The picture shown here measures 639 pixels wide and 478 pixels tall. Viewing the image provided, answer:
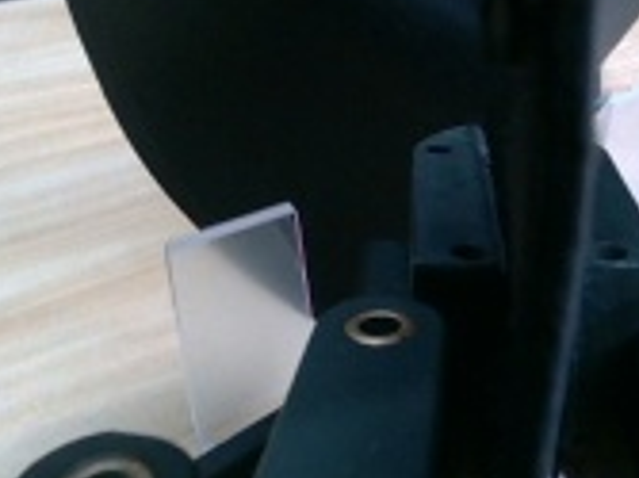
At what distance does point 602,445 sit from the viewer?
0.08 meters

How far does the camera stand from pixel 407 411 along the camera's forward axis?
6.5cm

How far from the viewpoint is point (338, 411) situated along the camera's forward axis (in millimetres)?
66

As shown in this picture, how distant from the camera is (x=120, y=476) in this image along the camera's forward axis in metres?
0.06

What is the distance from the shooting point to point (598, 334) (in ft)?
0.26

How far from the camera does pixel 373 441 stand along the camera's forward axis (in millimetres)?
62

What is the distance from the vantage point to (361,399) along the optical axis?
0.07 metres
